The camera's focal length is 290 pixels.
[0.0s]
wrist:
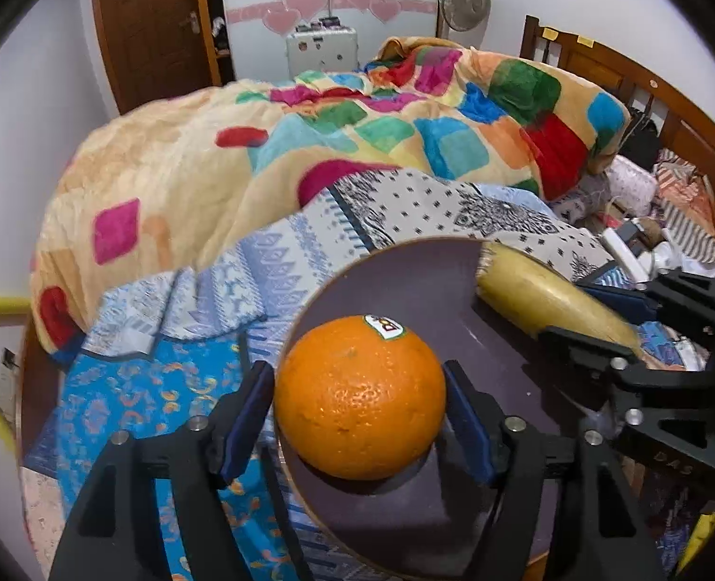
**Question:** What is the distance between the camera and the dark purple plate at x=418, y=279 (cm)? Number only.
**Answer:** 17.4

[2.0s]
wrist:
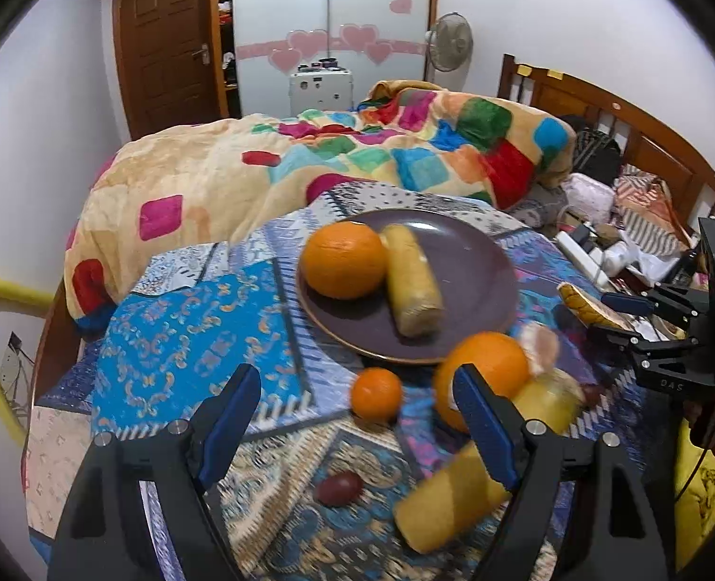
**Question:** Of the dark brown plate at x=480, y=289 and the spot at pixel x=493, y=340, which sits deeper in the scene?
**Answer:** dark brown plate at x=480, y=289

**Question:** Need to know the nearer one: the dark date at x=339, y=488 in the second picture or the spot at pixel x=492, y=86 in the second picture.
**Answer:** dark date at x=339, y=488 in the second picture

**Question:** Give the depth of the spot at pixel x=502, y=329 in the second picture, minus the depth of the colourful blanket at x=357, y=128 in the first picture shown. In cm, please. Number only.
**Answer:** -20.9

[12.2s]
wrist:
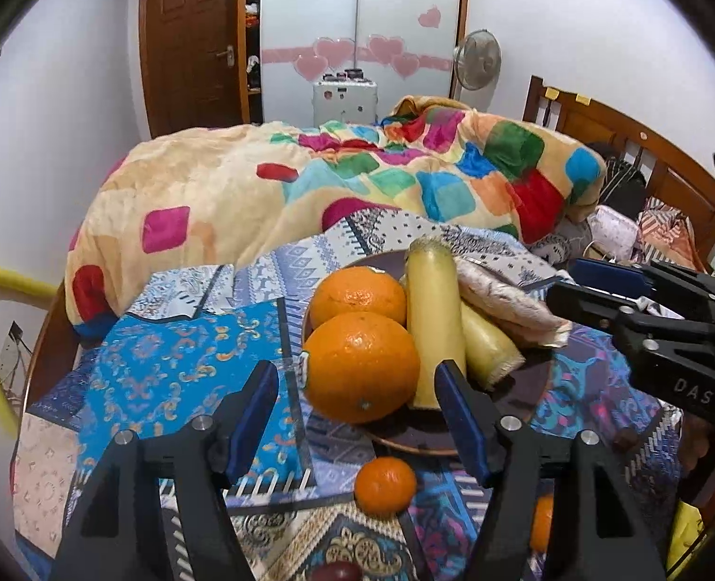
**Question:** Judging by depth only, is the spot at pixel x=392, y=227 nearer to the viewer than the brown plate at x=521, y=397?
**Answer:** Nope.

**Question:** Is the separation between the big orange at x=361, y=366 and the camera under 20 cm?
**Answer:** Yep.

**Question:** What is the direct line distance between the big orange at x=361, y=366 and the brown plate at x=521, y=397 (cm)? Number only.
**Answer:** 12.5

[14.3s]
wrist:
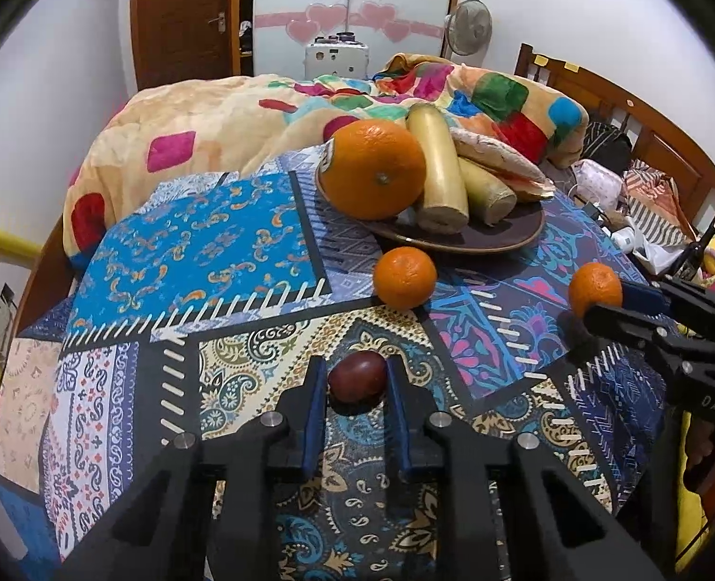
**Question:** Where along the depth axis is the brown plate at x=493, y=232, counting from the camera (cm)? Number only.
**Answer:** 19.5

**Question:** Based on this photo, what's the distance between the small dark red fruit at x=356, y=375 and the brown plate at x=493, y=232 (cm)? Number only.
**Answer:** 15.1

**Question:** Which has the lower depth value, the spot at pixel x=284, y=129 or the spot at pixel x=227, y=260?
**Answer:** spot at pixel x=227, y=260

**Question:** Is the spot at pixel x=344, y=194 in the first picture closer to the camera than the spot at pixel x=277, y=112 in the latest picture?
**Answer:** Yep.

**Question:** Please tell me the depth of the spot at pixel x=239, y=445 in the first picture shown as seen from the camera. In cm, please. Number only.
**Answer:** 7.0

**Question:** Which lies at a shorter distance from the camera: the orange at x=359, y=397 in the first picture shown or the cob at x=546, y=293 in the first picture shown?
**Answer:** orange

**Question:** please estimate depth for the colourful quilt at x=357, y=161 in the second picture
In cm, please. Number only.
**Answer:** 53.7

